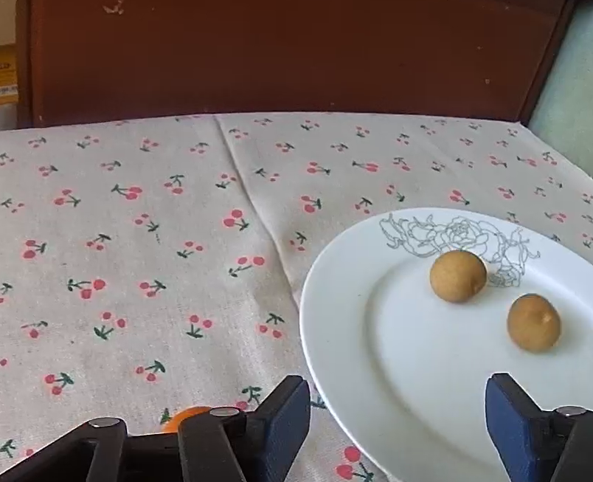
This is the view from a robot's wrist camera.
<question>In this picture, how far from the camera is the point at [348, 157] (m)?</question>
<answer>From where the picture was taken, the point at [348, 157] is about 0.365 m away.</answer>
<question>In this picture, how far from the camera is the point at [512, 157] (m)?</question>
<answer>From where the picture was taken, the point at [512, 157] is about 0.417 m away.</answer>
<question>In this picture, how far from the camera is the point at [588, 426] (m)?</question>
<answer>From where the picture was taken, the point at [588, 426] is about 0.086 m away.</answer>
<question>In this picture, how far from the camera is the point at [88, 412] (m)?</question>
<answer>From where the picture was taken, the point at [88, 412] is about 0.195 m away.</answer>
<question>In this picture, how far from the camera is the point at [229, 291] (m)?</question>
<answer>From where the picture was taken, the point at [229, 291] is about 0.251 m away.</answer>
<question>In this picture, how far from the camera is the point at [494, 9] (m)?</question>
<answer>From where the picture was taken, the point at [494, 9] is about 0.399 m away.</answer>
